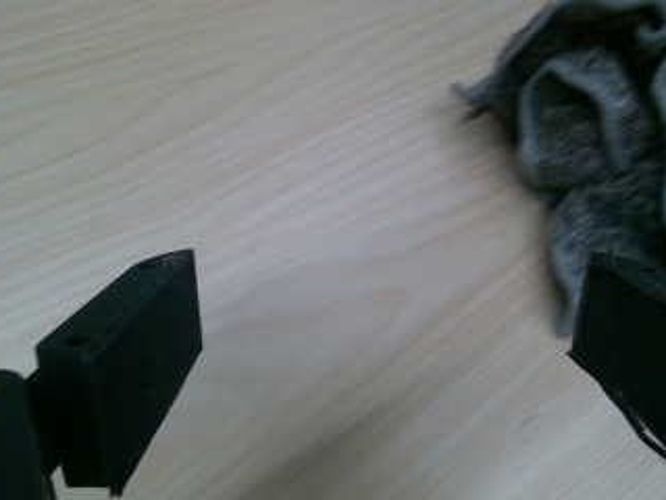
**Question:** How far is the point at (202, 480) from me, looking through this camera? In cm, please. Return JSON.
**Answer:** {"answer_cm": 13.5}

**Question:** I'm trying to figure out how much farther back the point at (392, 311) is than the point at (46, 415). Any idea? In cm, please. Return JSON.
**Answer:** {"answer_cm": 10.0}

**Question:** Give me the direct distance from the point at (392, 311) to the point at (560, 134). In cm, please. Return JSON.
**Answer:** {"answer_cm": 9.9}

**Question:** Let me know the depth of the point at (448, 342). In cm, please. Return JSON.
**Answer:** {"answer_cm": 16.1}

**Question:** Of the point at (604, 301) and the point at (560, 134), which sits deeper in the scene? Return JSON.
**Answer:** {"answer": "point at (560, 134)"}

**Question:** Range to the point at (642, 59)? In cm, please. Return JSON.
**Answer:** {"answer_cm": 16.5}

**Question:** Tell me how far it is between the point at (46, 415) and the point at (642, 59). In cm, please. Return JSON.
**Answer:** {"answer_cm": 20.9}

